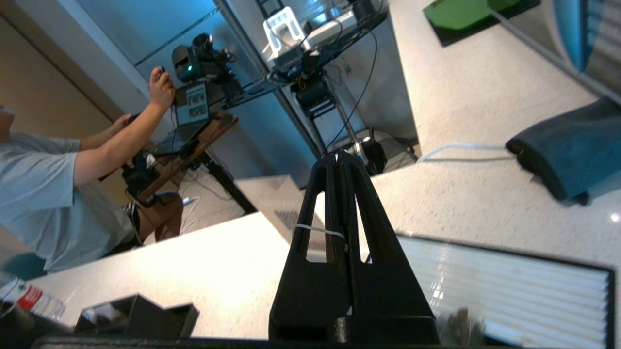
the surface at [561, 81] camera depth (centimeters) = 47.2
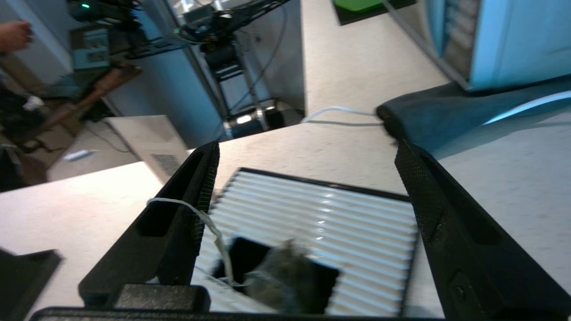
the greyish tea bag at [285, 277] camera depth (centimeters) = 14.8
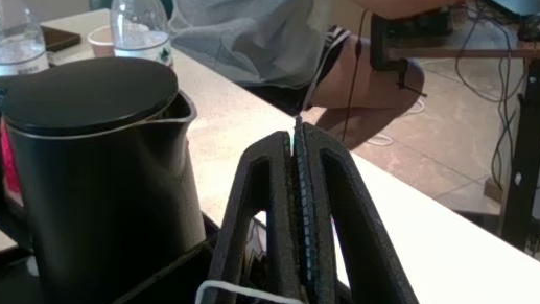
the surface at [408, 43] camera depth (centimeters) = 122.2
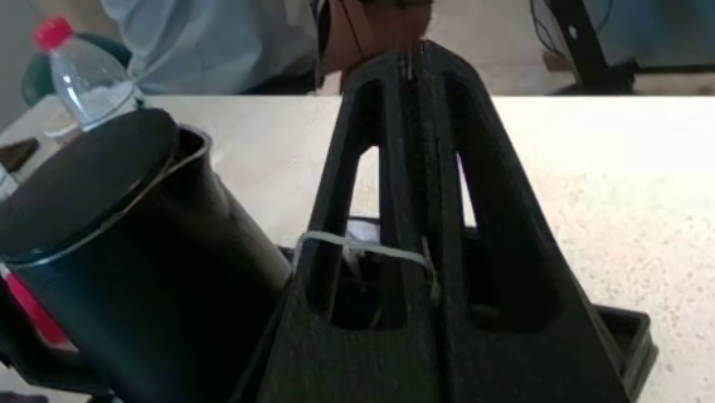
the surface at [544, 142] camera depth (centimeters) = 58.2
